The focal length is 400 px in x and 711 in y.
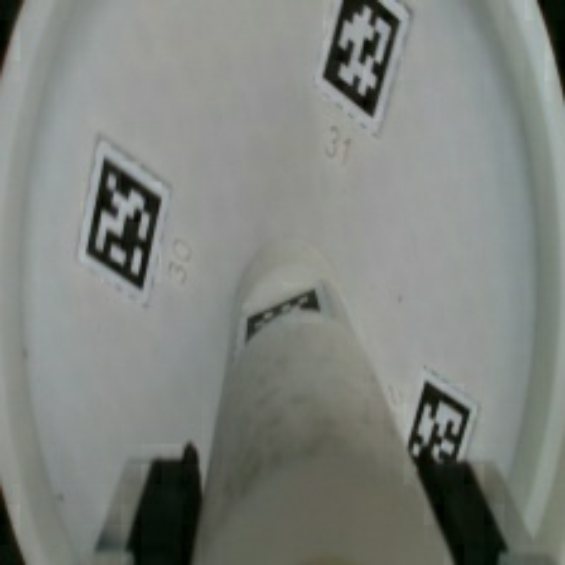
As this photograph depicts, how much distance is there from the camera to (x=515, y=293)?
5.98 inches

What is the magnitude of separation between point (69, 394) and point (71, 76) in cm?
6.4

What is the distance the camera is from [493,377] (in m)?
0.16

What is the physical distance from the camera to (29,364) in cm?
14.4

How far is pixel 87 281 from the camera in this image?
0.14m

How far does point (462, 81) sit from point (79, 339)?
0.15 meters

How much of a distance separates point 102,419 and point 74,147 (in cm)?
5.6

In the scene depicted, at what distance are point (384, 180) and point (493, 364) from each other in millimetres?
60

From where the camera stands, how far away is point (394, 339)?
0.15 metres

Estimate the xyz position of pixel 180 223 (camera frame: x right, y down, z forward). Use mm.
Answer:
(-37, -11, 141)

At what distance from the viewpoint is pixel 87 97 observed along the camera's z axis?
0.13m

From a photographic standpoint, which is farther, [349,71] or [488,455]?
[488,455]

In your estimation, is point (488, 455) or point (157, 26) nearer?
point (157, 26)

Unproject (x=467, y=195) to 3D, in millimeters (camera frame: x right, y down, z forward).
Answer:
(67, -17, 147)

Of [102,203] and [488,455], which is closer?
[102,203]

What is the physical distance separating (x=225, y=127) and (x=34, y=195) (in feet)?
0.22

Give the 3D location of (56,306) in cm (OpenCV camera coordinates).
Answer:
(-8.1, 0.6, 14.2)

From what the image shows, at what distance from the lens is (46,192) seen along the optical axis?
0.14 m

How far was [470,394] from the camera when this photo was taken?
0.514 ft

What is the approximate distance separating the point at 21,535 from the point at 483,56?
19.0 cm

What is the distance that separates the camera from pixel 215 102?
0.447ft
